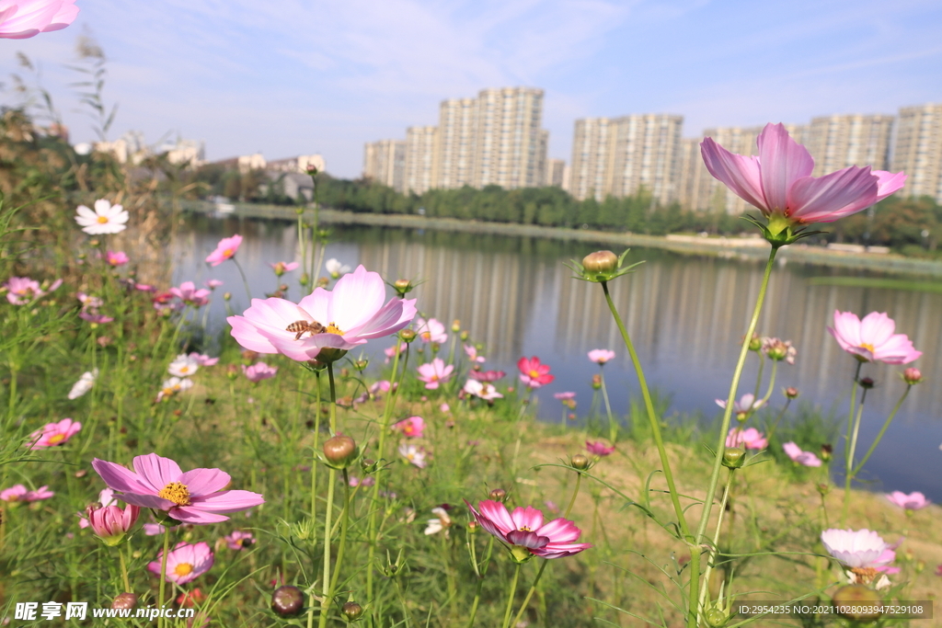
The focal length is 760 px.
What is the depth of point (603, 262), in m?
0.315
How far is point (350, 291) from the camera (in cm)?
38.5
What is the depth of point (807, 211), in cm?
30.0
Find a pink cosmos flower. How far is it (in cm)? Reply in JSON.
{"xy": [796, 181], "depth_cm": 29.2}
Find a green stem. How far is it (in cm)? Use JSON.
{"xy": [651, 416], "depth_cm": 29.0}
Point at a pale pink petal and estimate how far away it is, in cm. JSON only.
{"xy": [781, 165], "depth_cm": 29.7}
